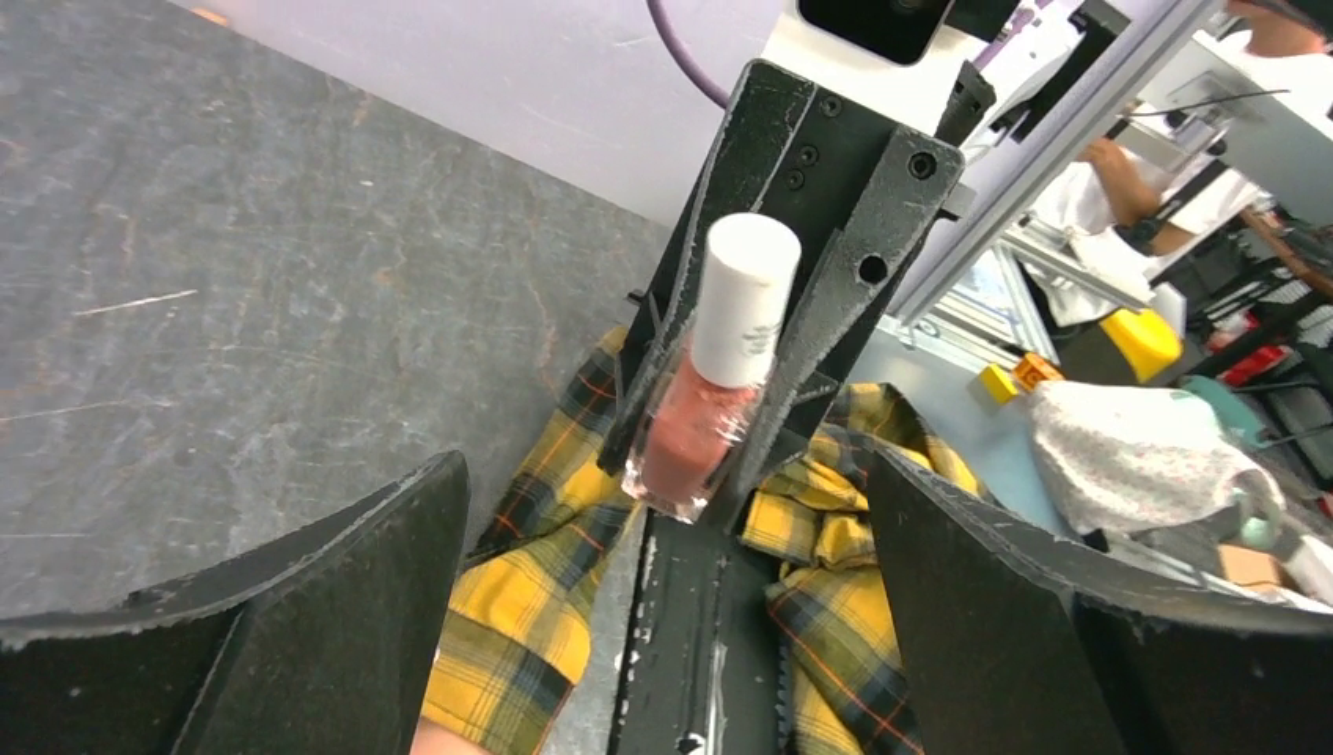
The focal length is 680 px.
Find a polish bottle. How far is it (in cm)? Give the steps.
Location: (706, 397)
Opposite edges: (678, 352), (765, 383)
Span in pixels = sqrt((765 - 678)**2 + (383 - 352)**2) = 92 px
Physical span ~ 1.9 cm
Depth = focal length * physical span / span in pixels = 680 * 1.9 / 92 = 14.0 cm
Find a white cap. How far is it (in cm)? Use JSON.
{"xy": [752, 258], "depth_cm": 11.4}
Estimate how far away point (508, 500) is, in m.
0.441
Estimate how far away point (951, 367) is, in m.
0.888
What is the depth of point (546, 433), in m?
0.485
